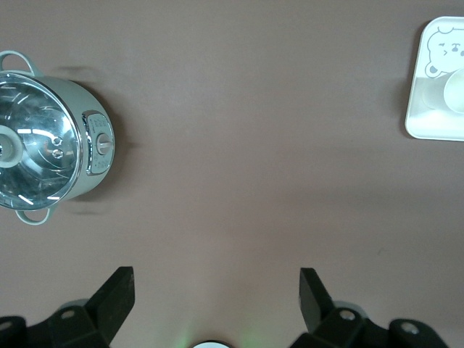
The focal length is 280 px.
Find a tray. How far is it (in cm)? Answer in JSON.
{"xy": [420, 122], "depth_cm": 55.4}
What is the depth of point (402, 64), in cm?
54.0
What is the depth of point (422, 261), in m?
0.620
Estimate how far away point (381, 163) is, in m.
0.582
